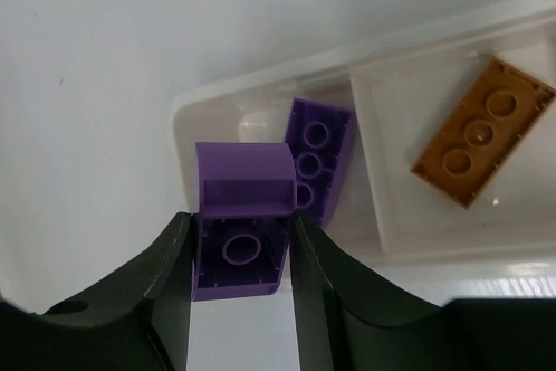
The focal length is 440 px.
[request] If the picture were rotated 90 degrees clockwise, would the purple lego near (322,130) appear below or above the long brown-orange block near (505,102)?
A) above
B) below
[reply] A)
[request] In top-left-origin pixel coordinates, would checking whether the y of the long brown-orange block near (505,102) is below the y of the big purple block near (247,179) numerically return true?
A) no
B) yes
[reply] B)
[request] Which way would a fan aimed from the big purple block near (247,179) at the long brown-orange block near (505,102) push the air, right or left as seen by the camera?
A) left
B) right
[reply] B)
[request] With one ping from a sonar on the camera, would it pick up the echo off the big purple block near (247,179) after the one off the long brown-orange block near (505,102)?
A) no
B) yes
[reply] A)
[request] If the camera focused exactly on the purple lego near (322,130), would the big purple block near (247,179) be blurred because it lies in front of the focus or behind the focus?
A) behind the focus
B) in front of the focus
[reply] B)
